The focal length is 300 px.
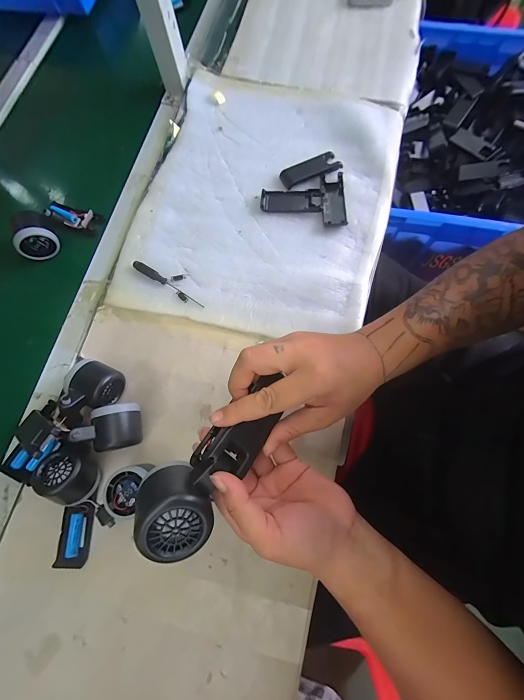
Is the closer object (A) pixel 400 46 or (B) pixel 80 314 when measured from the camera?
(B) pixel 80 314

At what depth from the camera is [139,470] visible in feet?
1.207

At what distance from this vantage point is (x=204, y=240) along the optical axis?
1.650ft

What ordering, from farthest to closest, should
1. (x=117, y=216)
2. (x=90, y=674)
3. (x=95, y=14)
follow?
1. (x=95, y=14)
2. (x=117, y=216)
3. (x=90, y=674)

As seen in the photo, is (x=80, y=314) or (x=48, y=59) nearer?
(x=80, y=314)

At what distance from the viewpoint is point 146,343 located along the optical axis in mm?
455

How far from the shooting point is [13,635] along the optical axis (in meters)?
0.369

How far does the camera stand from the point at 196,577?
0.376m

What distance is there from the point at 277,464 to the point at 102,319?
0.354 meters

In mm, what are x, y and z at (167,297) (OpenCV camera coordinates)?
(-146, -81, 472)

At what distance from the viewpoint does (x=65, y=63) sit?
2.195ft

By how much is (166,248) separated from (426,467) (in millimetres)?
511

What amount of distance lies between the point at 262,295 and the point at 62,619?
0.491 metres

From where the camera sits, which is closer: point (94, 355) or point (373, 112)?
point (94, 355)

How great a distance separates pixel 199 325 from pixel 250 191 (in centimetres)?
25.2

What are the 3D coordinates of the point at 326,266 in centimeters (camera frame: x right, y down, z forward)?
(10.0, -13.0, 47.1)

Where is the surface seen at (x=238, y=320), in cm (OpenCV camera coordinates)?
(-3.6, -4.5, 46.1)

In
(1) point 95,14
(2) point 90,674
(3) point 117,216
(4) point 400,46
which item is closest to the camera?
(2) point 90,674

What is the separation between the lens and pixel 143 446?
415 millimetres

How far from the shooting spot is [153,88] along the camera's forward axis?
2.057 feet

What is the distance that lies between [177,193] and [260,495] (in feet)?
1.616

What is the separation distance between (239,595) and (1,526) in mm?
325

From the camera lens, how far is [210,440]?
0.253 meters
